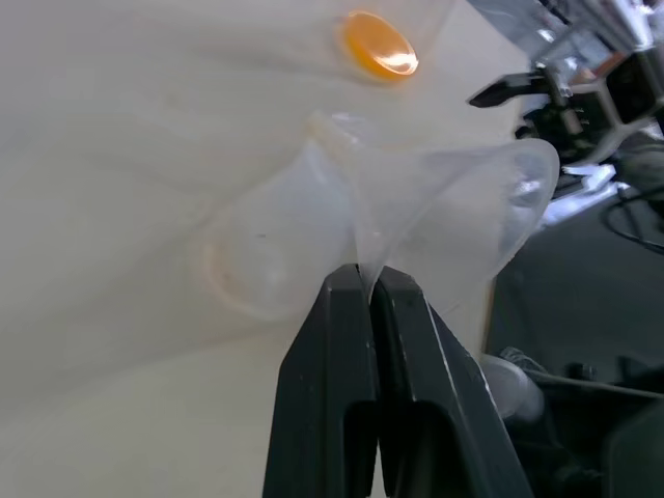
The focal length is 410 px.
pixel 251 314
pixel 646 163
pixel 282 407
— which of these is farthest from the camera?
pixel 646 163

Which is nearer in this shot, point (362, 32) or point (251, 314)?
point (251, 314)

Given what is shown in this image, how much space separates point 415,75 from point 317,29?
0.12m

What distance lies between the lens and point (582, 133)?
34.6cm

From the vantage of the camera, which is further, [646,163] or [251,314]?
[646,163]

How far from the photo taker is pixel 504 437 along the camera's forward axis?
5.6cm

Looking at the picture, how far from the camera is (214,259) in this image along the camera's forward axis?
0.26m

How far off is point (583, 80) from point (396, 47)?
19.7 cm

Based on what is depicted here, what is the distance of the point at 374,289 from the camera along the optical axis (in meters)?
0.08

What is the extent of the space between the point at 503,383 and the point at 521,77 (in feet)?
1.17

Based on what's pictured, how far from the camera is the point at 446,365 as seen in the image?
6.3 centimetres

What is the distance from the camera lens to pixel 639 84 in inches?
12.38

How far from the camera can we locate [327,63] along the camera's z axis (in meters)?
0.40

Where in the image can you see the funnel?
[437, 202]

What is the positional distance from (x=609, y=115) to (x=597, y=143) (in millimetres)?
23

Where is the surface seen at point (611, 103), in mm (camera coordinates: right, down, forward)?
(227, -118, 328)

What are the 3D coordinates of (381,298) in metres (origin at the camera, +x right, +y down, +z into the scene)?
(0.009, 0.009, 0.075)

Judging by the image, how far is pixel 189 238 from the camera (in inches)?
10.16
